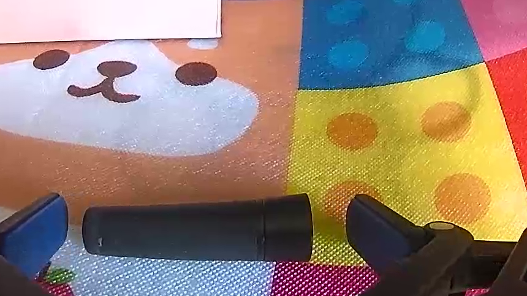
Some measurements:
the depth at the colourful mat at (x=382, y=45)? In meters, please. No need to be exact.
0.23 m
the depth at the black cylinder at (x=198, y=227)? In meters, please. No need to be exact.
0.14 m
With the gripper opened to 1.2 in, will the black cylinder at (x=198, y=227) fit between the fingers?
yes
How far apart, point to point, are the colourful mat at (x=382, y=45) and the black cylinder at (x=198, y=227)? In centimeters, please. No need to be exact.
15 cm
